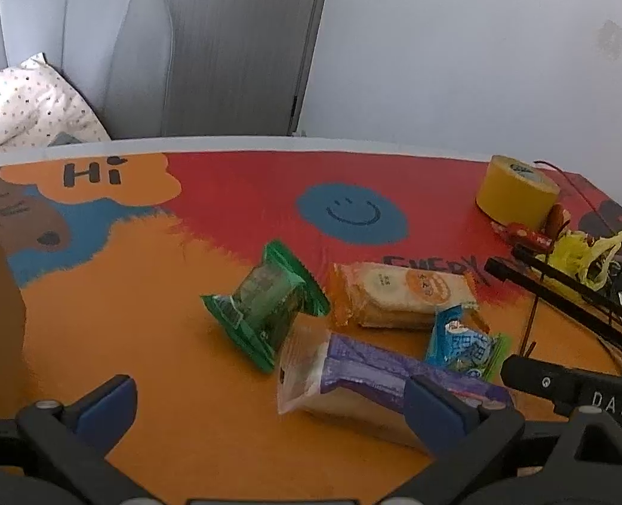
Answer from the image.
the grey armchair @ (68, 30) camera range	729 mm.
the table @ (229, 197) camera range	347 mm.
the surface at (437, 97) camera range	1112 mm.
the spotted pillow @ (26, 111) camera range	665 mm.
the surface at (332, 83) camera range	1675 mm.
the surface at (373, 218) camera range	369 mm.
